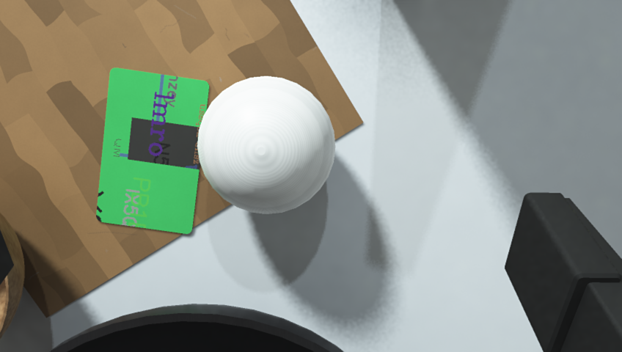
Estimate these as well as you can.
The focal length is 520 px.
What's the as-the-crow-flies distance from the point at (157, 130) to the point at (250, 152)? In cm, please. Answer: 9 centimetres.
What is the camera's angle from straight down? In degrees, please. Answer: 7 degrees.
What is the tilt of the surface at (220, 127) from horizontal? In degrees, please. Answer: 37 degrees.
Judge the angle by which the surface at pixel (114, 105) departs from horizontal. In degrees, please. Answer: 0 degrees.
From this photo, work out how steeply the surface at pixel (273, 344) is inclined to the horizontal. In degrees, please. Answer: 40 degrees.
